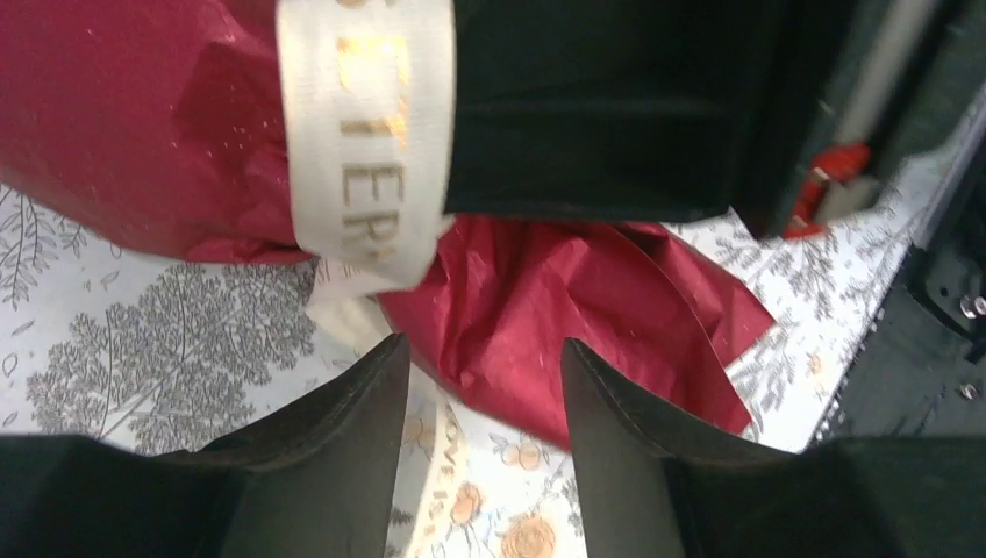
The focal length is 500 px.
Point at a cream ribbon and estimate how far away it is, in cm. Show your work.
Position in the image: (366, 140)
Edges: (287, 148), (451, 148)
Size in the image = 451 - 287 = 164 px
Real size ≈ 2.5 cm
Distance from the camera = focal length * real size / size in the image = 500 * 2.5 / 164 = 7.6 cm
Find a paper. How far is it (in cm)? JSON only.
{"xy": [140, 116], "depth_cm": 15.1}
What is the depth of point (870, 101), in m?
0.07
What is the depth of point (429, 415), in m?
0.24
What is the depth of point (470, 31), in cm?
7.9
